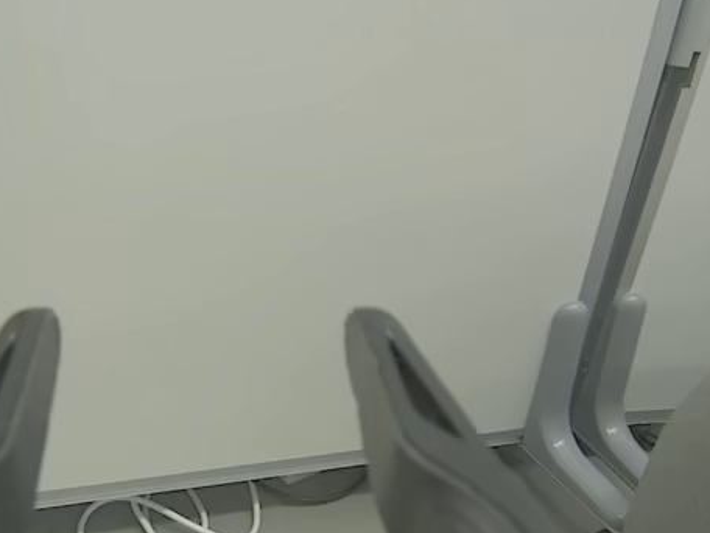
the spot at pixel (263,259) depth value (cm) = 68.9
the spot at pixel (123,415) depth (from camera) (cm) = 69.6
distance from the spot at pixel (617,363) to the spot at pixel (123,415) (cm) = 56.4
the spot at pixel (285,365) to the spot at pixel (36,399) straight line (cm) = 66.6
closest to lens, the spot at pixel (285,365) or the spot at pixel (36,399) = spot at pixel (36,399)
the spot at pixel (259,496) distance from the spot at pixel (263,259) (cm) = 31.3
